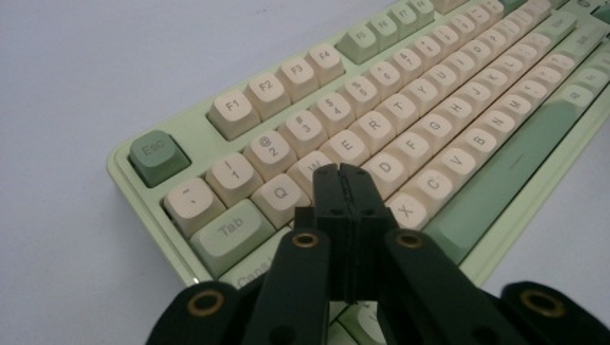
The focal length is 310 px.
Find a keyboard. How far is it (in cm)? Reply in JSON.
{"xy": [448, 97], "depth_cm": 17.0}
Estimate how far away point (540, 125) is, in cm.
15.7
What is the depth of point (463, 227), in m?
0.125
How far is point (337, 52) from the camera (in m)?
0.180
